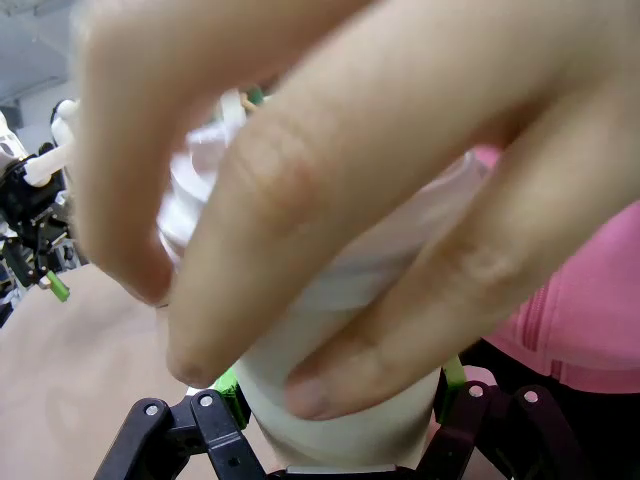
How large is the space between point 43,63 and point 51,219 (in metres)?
5.597

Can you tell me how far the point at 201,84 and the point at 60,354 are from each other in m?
0.526

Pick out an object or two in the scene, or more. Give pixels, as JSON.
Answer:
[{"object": "cup", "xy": [345, 433]}]

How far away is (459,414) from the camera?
8.6cm

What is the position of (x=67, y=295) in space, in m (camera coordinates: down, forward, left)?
(0.056, 0.356, 0.300)

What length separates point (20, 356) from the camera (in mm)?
406

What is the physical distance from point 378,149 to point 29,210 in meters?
0.457

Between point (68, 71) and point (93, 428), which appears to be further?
point (68, 71)

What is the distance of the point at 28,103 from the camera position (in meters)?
4.508

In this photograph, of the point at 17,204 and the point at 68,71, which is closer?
the point at 17,204

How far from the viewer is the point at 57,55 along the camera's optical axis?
3621mm

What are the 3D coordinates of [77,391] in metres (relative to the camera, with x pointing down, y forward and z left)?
(0.168, 0.334, 0.284)

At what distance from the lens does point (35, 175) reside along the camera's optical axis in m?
0.305

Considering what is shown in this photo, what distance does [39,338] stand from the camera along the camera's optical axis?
452 mm

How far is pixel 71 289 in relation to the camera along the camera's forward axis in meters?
0.615

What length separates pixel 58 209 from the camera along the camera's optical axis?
375 millimetres

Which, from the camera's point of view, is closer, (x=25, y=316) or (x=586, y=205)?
(x=586, y=205)

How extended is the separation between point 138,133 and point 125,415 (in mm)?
350
